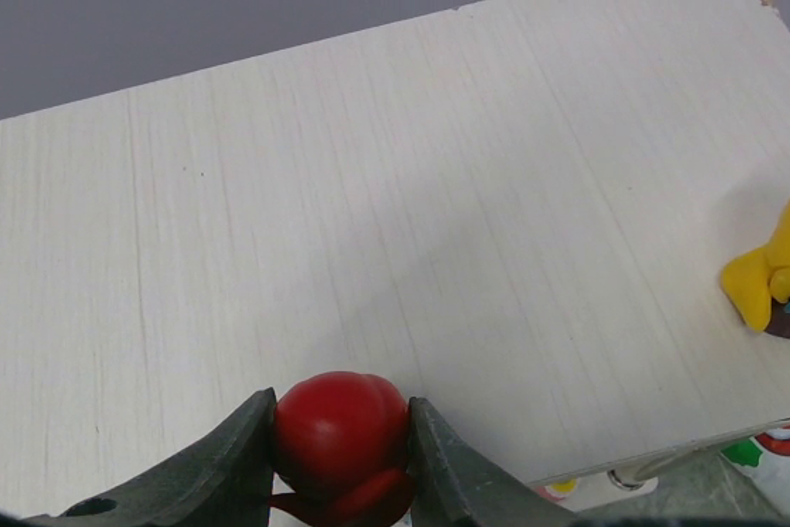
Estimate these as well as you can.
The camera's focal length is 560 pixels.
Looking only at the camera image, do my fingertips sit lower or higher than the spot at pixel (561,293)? lower
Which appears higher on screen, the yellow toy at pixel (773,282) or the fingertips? the yellow toy at pixel (773,282)
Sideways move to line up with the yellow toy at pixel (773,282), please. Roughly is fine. 0.12 metres to the right
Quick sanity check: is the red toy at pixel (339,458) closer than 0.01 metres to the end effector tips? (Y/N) N
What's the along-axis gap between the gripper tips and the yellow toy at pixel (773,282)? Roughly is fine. 0.03 metres
